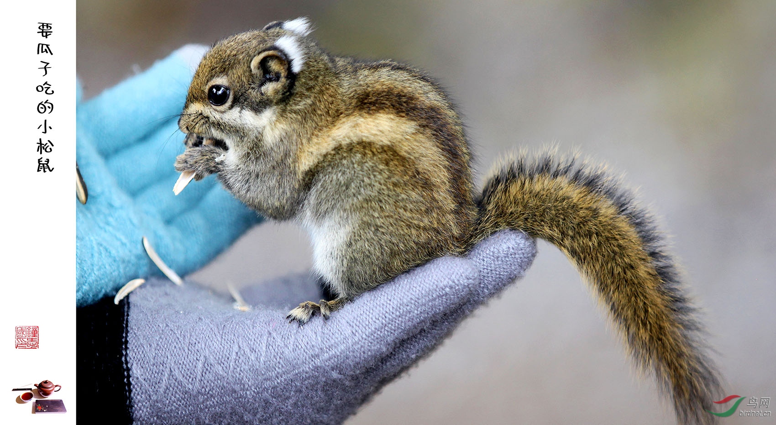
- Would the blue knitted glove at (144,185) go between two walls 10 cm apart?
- Yes.
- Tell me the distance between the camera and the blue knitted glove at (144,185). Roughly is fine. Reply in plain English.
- It's 20 cm away.
